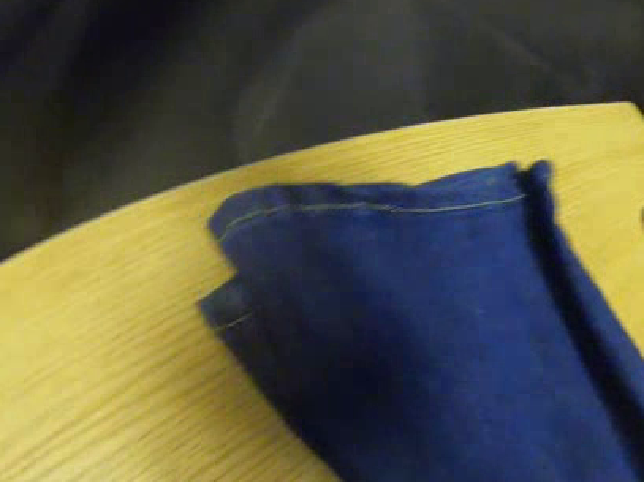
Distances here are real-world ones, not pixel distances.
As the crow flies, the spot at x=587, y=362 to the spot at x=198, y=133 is 603 millimeters.
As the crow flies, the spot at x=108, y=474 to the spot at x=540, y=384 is 182 millimeters.
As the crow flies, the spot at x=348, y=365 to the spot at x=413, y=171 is 124 millimeters.
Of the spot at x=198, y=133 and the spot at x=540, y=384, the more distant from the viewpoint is the spot at x=198, y=133.
